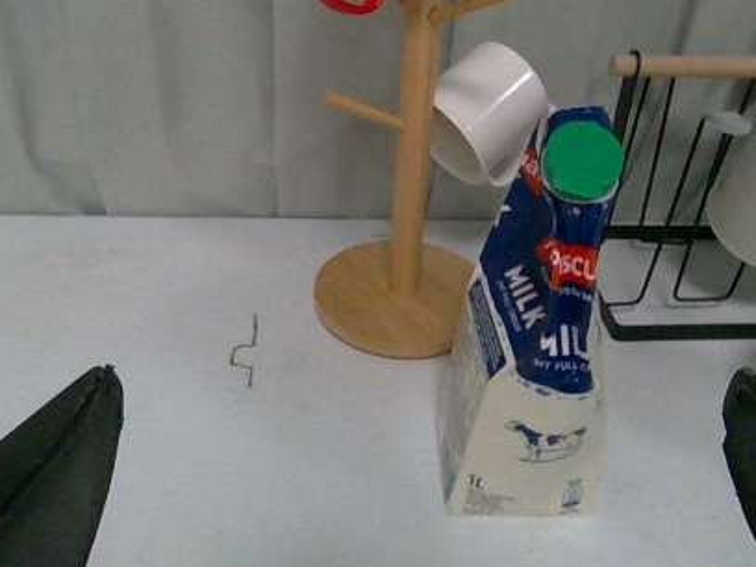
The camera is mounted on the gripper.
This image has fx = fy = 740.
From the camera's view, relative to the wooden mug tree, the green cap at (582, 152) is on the right.
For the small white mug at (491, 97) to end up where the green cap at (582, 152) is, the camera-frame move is 0.1 centimeters right, 4.9 centimeters down and 16.9 centimeters back.
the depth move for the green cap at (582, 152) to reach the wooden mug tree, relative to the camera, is farther
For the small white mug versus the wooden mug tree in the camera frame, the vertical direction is up.
